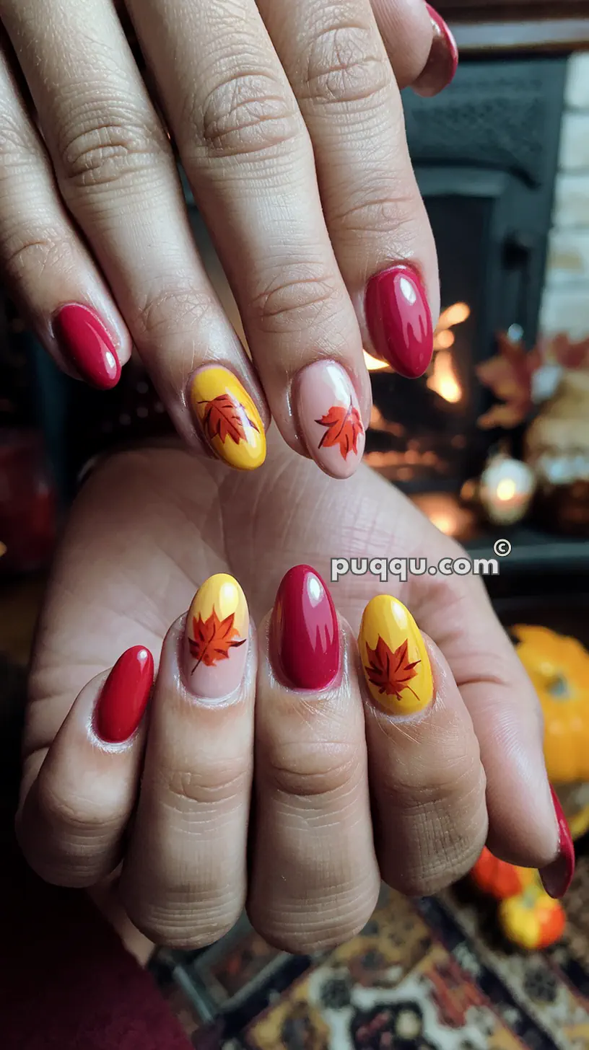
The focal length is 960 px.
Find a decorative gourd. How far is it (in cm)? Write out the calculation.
Location: (533, 918)
Edge pixels: (499, 906), (563, 929)
Apparent size = √((563 − 499)² + (929 − 906)²) = 68 px
Actual size ≈ 6.0 cm
Depth = focal length × actual size ÷ apparent size = 960 × 6.0 ÷ 68 = 84.7 cm
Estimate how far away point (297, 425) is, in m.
0.427
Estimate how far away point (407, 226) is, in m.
0.429
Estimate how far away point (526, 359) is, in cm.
107.1
